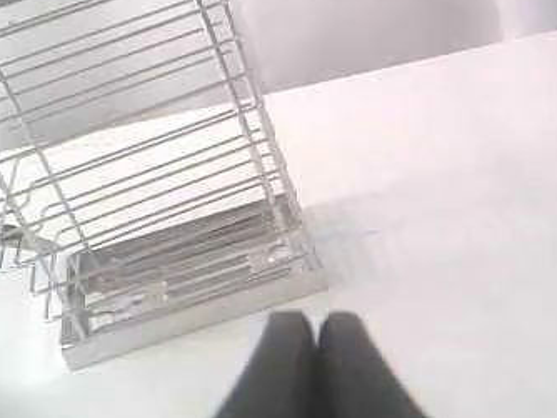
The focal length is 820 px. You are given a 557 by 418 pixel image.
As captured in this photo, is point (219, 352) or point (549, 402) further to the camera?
point (219, 352)

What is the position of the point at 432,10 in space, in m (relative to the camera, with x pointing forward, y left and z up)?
(0.770, -0.147, 0.189)

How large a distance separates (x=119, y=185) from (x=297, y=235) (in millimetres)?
200

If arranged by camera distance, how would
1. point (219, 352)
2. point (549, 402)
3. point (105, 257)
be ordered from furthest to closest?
point (105, 257), point (219, 352), point (549, 402)

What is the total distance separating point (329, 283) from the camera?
47.4 centimetres

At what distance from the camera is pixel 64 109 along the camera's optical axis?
81.6cm

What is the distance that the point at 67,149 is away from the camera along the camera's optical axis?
0.75 metres

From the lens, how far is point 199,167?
0.65 m

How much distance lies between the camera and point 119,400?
433 millimetres

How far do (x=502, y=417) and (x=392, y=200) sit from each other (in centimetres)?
20.0

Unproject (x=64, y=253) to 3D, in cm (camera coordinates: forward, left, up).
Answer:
(57.9, 14.8, -3.1)

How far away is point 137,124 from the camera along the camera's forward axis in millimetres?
759

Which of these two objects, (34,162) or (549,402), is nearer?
(549,402)

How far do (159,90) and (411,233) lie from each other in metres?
0.39

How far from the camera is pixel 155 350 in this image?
1.513ft

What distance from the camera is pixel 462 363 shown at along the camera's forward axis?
1.298ft

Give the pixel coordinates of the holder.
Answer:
(102,122)

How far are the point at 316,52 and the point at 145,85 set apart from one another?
171 millimetres
